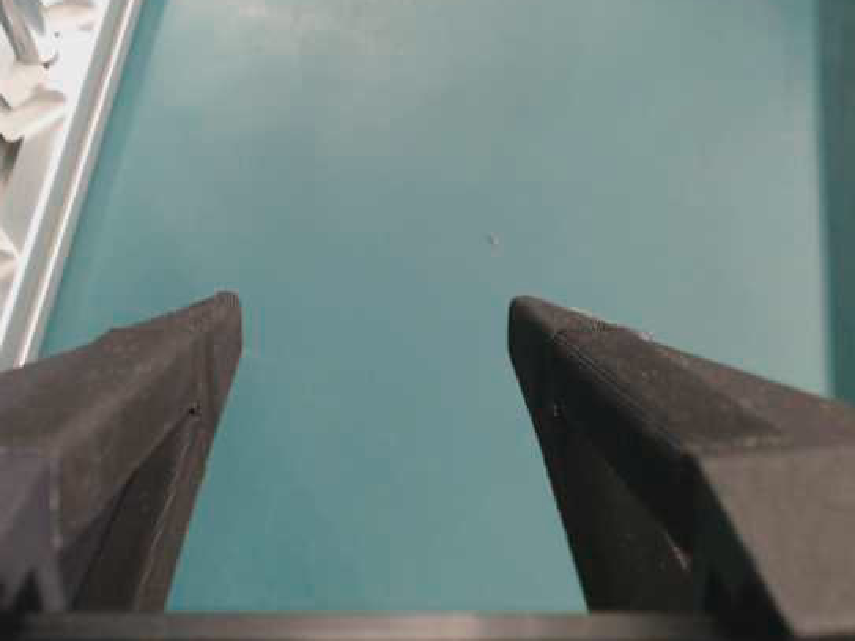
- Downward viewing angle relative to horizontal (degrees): 68 degrees
